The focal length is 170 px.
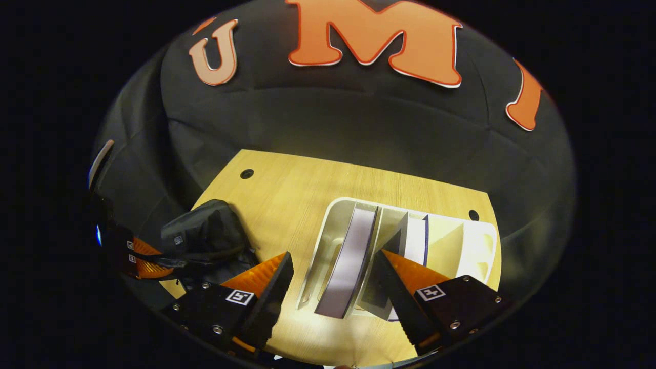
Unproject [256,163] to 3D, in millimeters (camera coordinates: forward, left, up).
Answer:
(622, 302, 119)

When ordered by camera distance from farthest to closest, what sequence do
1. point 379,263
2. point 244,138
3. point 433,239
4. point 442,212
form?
point 244,138 > point 442,212 > point 433,239 > point 379,263

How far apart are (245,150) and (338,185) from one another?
1.702 feet

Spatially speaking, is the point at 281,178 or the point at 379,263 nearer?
the point at 379,263

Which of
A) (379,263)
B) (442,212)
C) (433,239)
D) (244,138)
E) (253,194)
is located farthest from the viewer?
(244,138)

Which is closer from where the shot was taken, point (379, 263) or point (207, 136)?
point (379, 263)

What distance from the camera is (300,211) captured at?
1.489 ft

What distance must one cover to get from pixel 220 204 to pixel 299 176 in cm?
27.9

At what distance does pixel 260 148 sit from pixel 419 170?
64.5 centimetres

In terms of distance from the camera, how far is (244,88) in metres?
0.36

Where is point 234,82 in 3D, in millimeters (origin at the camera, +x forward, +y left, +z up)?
(335, 292, 374)

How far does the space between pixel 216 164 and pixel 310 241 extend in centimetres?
81.1

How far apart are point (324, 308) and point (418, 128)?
1.490ft

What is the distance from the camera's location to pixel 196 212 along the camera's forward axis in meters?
0.36

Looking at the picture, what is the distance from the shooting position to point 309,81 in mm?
312

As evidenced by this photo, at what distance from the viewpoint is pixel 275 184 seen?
533mm

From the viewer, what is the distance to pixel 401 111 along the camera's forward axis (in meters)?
0.32

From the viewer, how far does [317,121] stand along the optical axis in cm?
43.4

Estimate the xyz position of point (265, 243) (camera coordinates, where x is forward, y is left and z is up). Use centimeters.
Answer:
(38.8, 16.8, -16.2)

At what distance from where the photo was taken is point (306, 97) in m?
0.36

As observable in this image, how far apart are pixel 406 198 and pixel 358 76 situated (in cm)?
40.6

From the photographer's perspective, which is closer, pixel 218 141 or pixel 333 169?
pixel 333 169

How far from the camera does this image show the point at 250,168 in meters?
0.60
